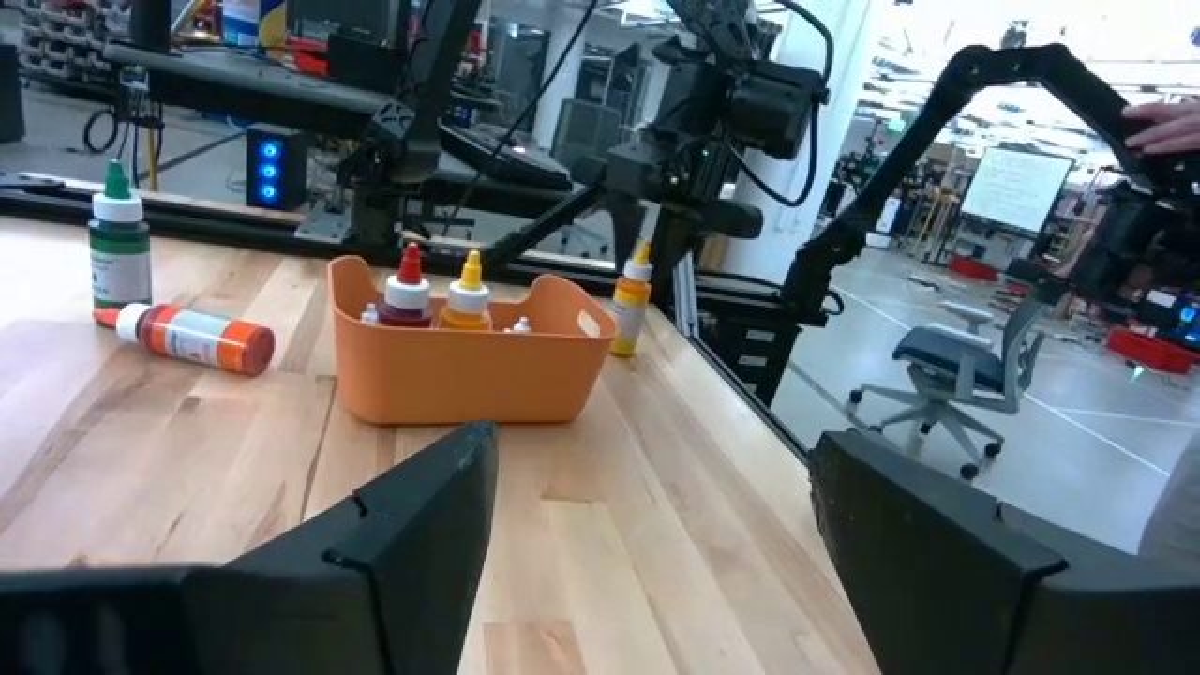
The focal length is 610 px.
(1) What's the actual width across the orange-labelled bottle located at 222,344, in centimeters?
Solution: Approx. 3.5 centimeters.
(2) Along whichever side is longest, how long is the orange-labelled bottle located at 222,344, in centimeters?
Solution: Approx. 13.9 centimeters.
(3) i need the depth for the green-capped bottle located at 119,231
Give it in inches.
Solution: Approx. 17.4 inches.
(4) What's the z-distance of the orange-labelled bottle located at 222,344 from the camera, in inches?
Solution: Approx. 16.7 inches.
